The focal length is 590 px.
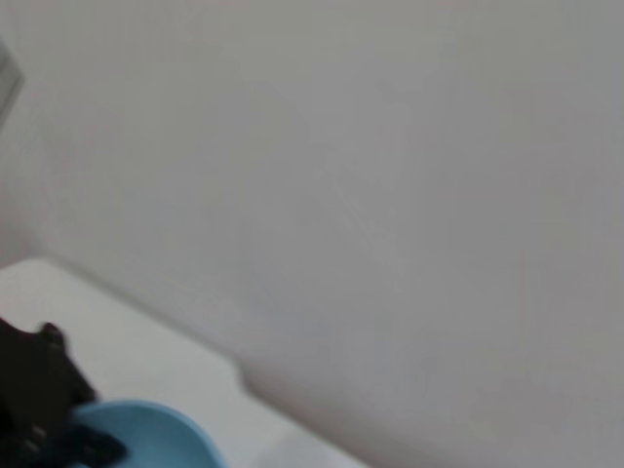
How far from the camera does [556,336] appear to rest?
33.5cm

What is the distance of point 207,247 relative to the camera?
0.54m

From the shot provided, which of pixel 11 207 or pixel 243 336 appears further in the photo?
pixel 11 207

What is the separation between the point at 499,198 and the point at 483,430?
6.54 inches

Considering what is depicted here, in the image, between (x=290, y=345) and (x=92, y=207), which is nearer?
(x=290, y=345)

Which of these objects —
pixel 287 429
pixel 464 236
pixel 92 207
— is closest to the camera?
pixel 464 236

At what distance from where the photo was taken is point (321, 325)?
467mm

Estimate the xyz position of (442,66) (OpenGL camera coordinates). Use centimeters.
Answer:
(6.6, 9.0, -31.6)

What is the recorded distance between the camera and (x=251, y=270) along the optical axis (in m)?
0.50

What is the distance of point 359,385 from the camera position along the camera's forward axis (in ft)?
1.52

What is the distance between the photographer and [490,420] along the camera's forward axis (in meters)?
0.39

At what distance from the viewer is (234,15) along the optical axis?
399 mm

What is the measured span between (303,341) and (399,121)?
220mm

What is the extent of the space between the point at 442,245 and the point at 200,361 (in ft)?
0.97

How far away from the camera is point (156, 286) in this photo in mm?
630

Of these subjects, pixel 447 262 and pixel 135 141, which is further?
pixel 135 141

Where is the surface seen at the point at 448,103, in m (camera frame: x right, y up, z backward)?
(0.070, 0.072, -0.322)

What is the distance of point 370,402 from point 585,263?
0.21 meters

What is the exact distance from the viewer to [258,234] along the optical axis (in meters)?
0.48

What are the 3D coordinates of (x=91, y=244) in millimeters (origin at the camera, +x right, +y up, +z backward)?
(-265, -10, -693)

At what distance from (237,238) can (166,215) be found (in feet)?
0.33

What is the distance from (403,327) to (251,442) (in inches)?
6.46

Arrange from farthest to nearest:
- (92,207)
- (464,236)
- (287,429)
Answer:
(92,207) > (287,429) > (464,236)
